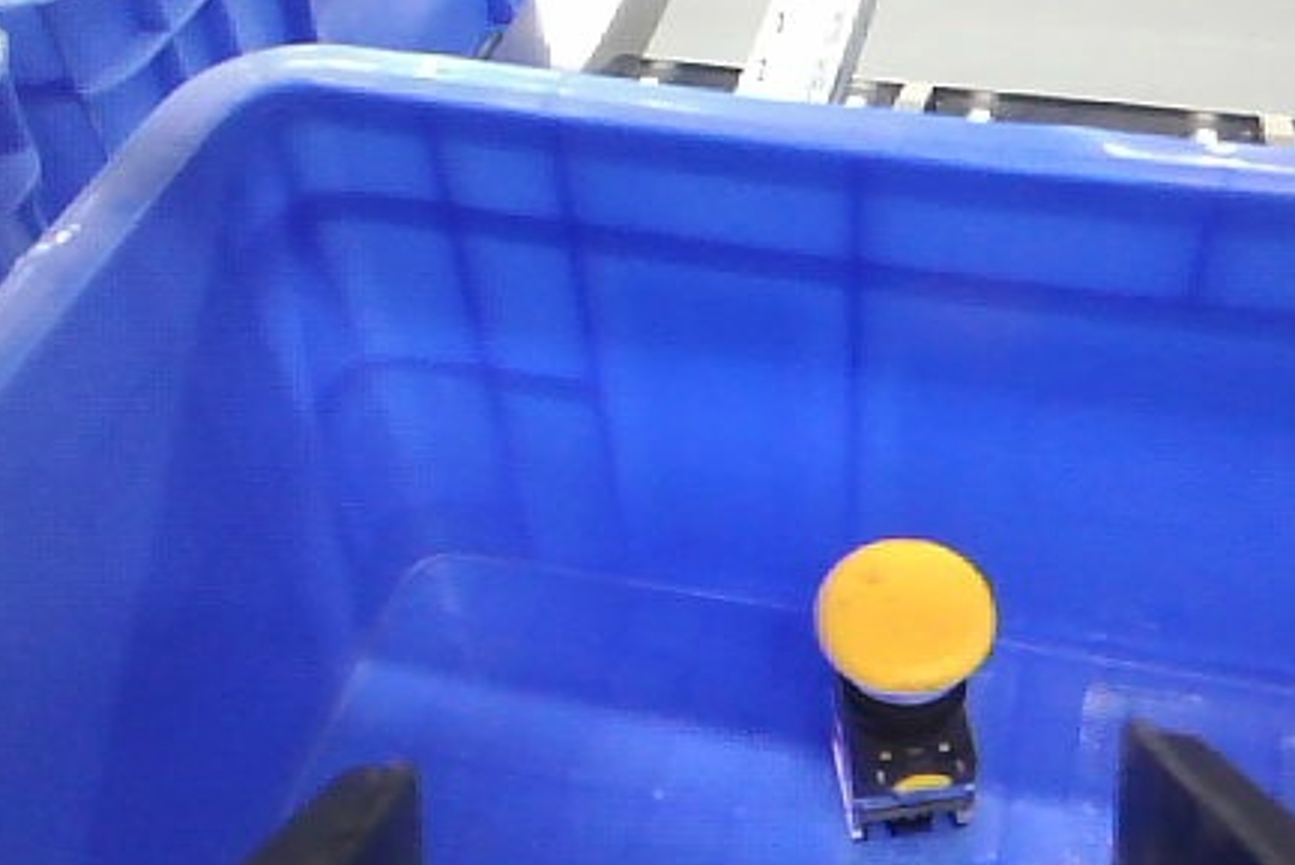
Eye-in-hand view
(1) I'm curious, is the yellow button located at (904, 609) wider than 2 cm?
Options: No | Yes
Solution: Yes
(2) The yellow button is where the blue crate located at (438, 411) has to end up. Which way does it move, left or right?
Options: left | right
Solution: right
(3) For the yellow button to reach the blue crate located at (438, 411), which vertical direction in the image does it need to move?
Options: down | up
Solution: up
